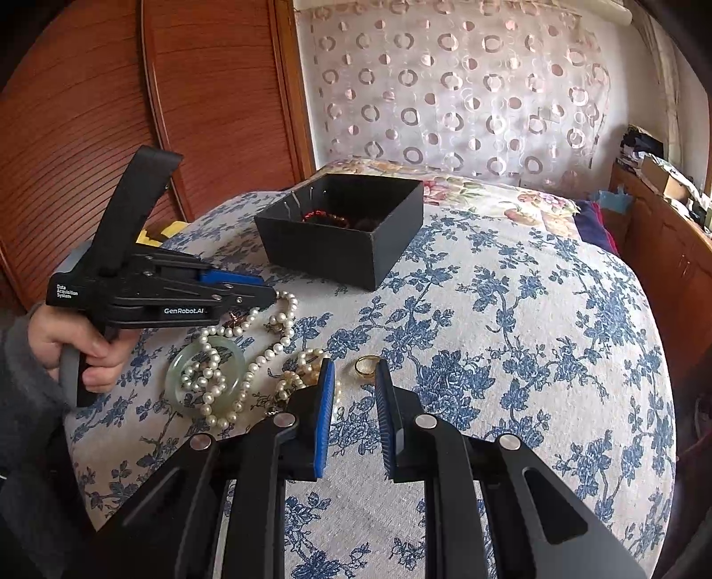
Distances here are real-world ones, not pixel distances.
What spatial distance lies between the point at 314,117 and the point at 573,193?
2194 mm

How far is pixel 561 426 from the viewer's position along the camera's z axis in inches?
4.74

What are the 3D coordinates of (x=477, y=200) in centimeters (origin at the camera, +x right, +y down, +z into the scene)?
(51.5, -41.9, 102.0)

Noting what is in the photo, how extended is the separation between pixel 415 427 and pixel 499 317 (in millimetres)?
152

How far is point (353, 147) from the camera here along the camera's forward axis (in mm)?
2050

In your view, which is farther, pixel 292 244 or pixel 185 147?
pixel 185 147

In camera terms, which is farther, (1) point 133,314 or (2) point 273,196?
(2) point 273,196

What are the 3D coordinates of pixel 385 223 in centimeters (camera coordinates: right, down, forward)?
(2.3, -5.9, 20.6)

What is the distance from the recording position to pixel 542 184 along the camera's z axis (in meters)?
1.542

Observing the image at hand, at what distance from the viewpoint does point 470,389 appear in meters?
0.154

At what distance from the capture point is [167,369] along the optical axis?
190 millimetres

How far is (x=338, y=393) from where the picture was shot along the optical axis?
16.2cm

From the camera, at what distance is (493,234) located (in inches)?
11.06

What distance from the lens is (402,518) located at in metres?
0.104

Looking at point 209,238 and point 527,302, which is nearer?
point 527,302

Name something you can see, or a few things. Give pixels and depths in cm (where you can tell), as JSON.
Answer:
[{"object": "patterned curtain", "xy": [467, 89], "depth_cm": 136.4}, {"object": "pale green jade bangle", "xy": [205, 374]}, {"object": "gold ring", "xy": [367, 365]}, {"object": "wooden headboard panel", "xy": [156, 112], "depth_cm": 57.2}]

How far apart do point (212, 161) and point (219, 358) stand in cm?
103.0

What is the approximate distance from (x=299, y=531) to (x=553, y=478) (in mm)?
122
